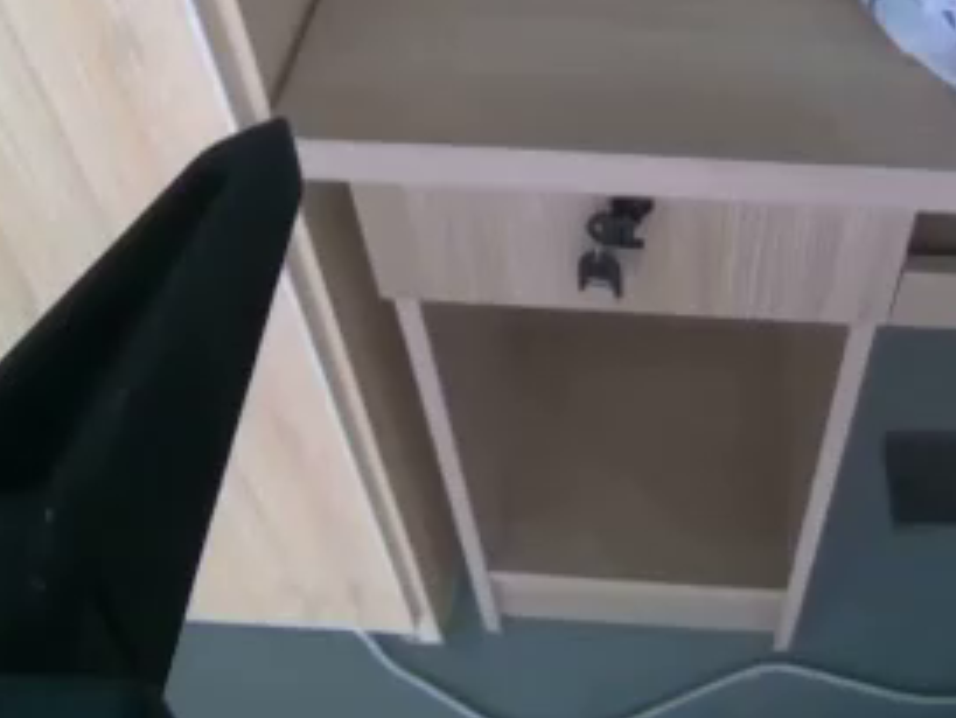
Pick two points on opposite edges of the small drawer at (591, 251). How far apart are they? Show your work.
Actual size ≈ 28.6 cm
Endpoints: (366, 240), (898, 268)
Apparent size = sqrt((898 - 366)^2 + (268 - 240)^2) = 533 px
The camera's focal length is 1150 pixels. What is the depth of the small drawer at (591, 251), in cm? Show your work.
Distance from the camera = focal length * actual size / apparent size = 1150 * 28.6 / 533 = 61.7 cm
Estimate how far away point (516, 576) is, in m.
0.990
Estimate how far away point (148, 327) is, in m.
0.096
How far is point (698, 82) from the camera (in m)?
0.576
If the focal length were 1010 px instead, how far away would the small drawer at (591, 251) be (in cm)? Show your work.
Distance from the camera = focal length * actual size / apparent size = 1010 * 28.6 / 533 = 54.2 cm
